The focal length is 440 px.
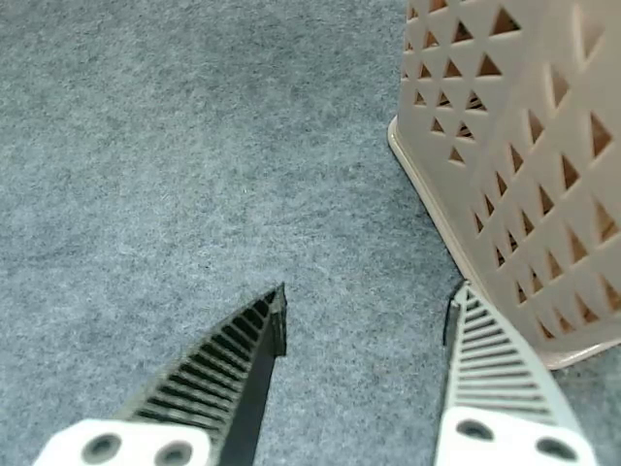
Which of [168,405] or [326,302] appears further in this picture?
[326,302]

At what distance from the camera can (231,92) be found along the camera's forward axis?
0.851 feet

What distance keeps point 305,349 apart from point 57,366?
0.115 m

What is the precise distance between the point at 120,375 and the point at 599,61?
20.6 cm

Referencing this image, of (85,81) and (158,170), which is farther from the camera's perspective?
(85,81)

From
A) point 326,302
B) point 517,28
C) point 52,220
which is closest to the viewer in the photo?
point 517,28

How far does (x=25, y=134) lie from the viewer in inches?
10.34

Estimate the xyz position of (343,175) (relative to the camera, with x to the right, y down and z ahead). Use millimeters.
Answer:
(18, -30, 229)

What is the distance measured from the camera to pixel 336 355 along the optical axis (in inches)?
7.55

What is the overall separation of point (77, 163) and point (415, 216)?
19.0 cm

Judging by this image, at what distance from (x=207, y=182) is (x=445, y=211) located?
0.406 feet

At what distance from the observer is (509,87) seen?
0.119 metres

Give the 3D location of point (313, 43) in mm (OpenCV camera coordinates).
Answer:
(2, -116, 269)

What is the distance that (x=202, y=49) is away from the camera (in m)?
0.276

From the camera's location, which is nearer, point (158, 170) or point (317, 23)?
point (158, 170)

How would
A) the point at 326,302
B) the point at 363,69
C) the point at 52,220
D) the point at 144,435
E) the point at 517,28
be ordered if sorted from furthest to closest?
the point at 363,69, the point at 52,220, the point at 326,302, the point at 517,28, the point at 144,435

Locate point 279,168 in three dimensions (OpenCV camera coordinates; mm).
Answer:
(-16, -35, 234)

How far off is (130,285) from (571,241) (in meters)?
0.187

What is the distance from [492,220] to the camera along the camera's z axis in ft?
0.517

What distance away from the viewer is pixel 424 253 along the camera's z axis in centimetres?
20.7

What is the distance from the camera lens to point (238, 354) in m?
0.101

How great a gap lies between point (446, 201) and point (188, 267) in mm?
126

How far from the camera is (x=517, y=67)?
0.371 ft
